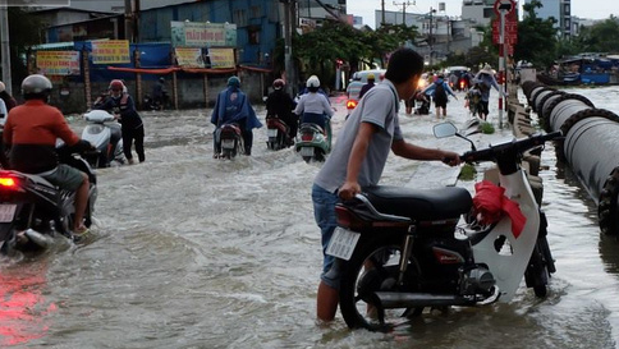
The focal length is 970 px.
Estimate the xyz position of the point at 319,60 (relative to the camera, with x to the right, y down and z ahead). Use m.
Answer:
(0.47, -5.53, 47.38)

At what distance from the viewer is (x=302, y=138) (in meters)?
16.1

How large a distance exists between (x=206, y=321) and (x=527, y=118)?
44.6 ft

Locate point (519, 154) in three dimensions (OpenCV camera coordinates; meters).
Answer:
(1.24, -0.12, 5.71)

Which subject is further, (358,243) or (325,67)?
(325,67)

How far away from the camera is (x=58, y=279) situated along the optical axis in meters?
7.37

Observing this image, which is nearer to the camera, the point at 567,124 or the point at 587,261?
the point at 587,261

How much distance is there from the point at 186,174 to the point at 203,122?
1738 centimetres

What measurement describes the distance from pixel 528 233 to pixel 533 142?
1.79ft

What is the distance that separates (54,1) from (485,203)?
51.5 meters

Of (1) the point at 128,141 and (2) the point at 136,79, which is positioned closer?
(1) the point at 128,141

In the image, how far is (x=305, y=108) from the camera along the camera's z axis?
1654 centimetres

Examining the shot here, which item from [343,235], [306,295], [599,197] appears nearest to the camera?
[343,235]

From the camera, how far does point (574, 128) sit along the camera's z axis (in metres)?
12.6

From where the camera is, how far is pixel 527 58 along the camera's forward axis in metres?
77.9

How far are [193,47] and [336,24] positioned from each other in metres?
12.3

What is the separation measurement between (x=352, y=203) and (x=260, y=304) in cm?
155

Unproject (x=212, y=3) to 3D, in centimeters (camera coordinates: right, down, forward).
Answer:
(-488, -867, 4948)

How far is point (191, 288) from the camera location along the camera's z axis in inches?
274

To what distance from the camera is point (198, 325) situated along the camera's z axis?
586 cm

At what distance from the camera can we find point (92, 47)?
3844cm

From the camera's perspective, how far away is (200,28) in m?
43.8

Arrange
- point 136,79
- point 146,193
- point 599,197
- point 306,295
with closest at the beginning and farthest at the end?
point 306,295 → point 599,197 → point 146,193 → point 136,79
